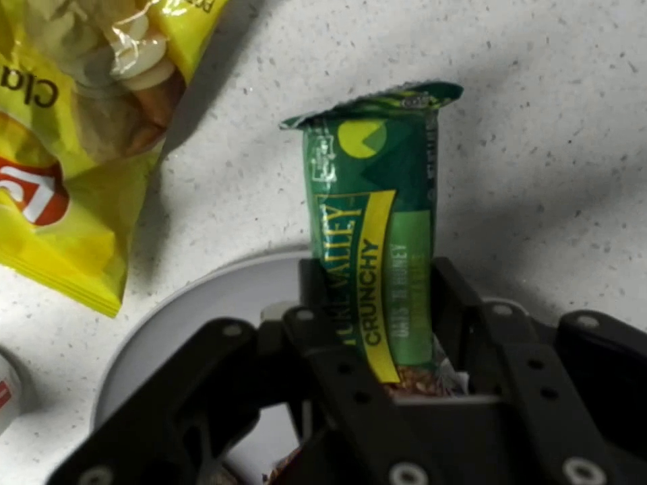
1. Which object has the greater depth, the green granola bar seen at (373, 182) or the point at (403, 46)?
The point at (403, 46).
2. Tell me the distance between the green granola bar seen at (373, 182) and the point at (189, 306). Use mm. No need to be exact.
Roughly 128 millimeters.
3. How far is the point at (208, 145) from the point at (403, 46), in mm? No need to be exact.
Roughly 92 millimeters.
